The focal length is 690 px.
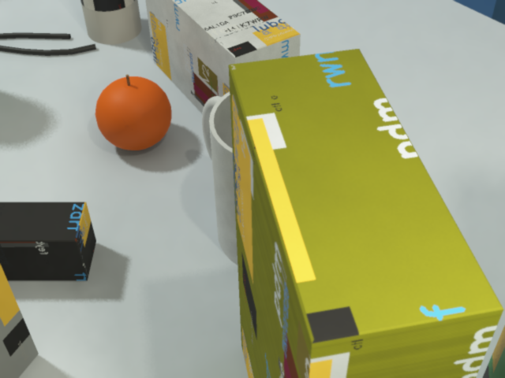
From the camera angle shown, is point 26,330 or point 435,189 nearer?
point 435,189

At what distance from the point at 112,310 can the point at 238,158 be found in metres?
0.220

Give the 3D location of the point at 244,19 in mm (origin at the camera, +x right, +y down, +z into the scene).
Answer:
(-7, -145, 585)

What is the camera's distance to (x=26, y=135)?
639 millimetres

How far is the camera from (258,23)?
0.580 metres

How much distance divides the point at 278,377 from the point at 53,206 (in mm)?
271

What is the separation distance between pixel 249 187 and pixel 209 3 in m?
0.347

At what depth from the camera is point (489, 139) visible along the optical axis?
0.625 m

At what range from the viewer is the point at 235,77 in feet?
0.996

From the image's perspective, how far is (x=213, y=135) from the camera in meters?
0.456

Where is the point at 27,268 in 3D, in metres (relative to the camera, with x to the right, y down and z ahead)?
(-0.165, 0.059, 0.504)

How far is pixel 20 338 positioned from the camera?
0.444 metres

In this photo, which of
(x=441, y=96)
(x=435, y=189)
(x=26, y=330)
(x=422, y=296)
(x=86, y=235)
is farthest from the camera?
(x=441, y=96)

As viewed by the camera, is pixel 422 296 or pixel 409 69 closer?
pixel 422 296

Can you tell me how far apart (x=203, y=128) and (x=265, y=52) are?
8.2 centimetres

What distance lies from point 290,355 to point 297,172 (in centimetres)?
6.8

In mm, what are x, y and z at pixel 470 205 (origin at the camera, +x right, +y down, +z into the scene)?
(179, 14, 566)

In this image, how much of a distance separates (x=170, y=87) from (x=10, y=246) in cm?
26.2

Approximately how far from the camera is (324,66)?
309 millimetres

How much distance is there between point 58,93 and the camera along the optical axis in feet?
2.245

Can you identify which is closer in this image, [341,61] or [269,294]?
[269,294]

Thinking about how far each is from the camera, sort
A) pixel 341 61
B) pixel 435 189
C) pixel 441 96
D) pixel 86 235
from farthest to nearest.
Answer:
pixel 441 96, pixel 86 235, pixel 341 61, pixel 435 189

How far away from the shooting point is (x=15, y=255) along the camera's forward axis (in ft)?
1.620
